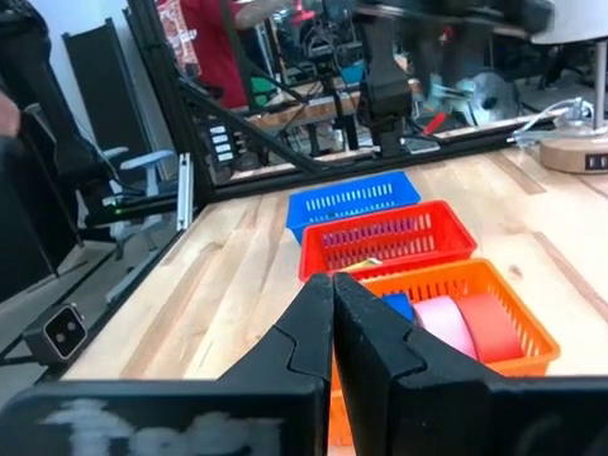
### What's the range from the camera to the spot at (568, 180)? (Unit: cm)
53.6 cm

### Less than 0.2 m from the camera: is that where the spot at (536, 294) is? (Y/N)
N

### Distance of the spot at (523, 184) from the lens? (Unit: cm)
55.7 cm

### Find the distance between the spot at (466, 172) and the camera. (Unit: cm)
64.4 cm

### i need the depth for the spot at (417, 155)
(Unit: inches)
28.5 in

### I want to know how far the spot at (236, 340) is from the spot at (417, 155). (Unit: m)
0.483 m

